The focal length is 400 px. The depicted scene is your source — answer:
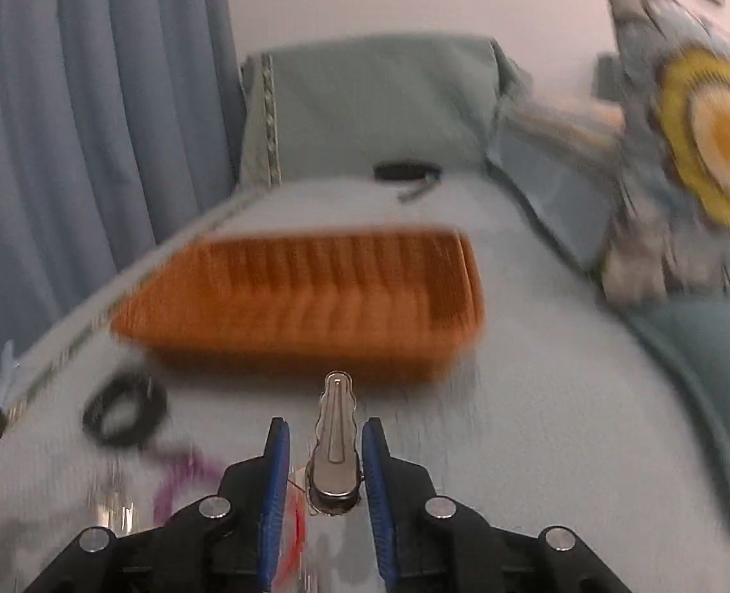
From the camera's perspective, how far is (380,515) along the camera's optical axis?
0.077 metres

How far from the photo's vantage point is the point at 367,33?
1.109 meters

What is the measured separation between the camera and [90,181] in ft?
2.171

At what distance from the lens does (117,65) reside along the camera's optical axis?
621 mm

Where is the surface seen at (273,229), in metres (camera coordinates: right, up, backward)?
(-0.157, 0.120, -0.679)

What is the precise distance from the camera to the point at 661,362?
303 mm

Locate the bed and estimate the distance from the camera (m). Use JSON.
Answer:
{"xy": [554, 433], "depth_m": 0.237}

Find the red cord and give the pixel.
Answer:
(294, 537)

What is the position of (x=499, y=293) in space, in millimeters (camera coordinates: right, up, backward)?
(145, 5, -413)

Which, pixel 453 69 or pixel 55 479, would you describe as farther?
pixel 453 69

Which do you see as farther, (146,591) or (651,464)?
(651,464)

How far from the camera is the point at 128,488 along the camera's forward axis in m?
0.207

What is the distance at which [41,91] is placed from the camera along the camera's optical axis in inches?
18.01

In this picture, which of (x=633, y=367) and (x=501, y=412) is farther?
(x=633, y=367)

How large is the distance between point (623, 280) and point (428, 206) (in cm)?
43.7

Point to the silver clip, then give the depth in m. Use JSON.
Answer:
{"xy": [334, 441], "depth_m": 0.105}

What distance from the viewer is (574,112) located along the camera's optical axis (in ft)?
2.005

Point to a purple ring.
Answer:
(187, 479)

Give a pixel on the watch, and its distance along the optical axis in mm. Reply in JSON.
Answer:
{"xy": [126, 411], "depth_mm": 273}

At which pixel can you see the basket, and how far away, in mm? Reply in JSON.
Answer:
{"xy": [317, 311], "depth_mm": 366}

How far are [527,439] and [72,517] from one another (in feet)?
1.023

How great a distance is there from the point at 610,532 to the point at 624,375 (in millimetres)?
162

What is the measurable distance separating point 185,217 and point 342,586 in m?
0.948
